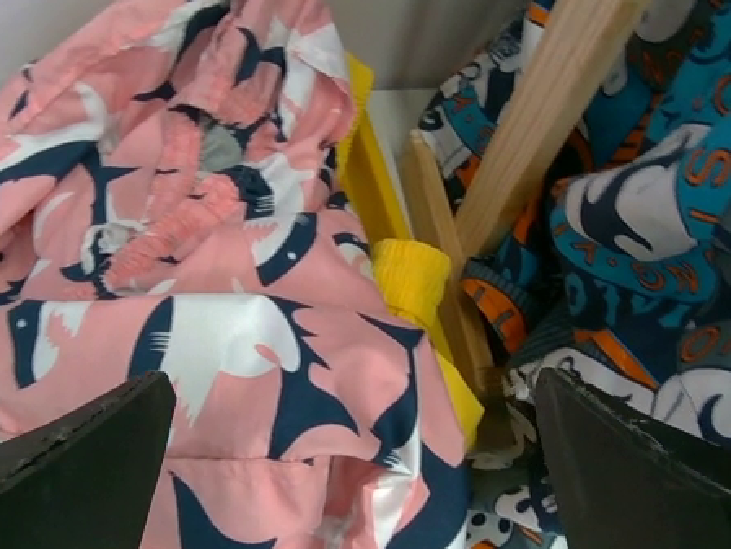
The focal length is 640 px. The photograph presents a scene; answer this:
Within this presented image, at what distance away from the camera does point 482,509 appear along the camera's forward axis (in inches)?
13.97

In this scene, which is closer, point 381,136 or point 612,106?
point 612,106

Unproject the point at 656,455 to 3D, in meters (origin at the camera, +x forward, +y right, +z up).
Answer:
(0.091, 0.042, -0.026)

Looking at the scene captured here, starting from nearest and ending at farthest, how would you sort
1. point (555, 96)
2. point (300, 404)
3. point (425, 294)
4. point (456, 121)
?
point (300, 404) < point (555, 96) < point (425, 294) < point (456, 121)

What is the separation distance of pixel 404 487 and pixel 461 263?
0.680 feet

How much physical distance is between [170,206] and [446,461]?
0.239 m

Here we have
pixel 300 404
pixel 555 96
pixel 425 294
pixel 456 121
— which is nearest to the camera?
pixel 300 404

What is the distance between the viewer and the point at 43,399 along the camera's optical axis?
0.910 feet

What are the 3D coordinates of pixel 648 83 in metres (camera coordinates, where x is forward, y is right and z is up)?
(0.360, 0.158, 0.106)

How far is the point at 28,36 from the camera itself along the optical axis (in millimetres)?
508

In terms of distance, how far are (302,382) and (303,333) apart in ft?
0.081

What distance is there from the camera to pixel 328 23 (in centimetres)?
46.9

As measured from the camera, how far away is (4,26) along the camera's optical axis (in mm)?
496

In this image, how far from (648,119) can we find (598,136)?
0.057 meters

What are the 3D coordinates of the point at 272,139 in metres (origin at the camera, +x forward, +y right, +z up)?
(0.441, -0.065, 0.093)

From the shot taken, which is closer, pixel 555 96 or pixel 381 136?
pixel 555 96

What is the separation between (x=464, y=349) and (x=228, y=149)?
22.1 cm

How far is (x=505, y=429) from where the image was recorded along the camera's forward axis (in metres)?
0.425

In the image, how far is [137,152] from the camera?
1.466ft

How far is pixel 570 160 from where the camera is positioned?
0.398 m

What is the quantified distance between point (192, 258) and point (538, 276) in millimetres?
224

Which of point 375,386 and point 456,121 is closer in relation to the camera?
point 375,386

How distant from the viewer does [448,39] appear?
600mm
